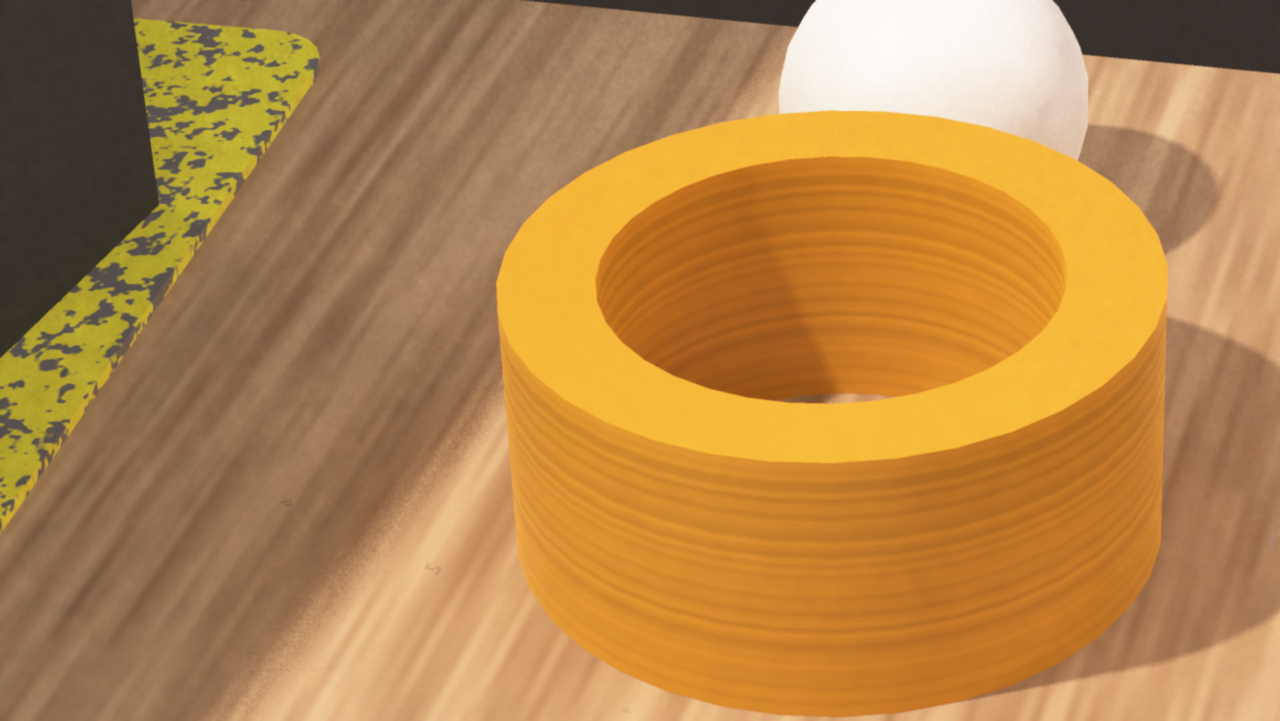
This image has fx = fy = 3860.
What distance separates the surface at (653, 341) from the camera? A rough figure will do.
66 cm.

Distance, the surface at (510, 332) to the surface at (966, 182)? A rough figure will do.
9 cm.

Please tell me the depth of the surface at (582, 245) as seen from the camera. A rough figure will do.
63 cm.

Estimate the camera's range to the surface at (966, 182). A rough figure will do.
65 cm.

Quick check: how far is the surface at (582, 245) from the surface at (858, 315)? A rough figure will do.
6 cm.

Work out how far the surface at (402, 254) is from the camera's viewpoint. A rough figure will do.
73 cm.

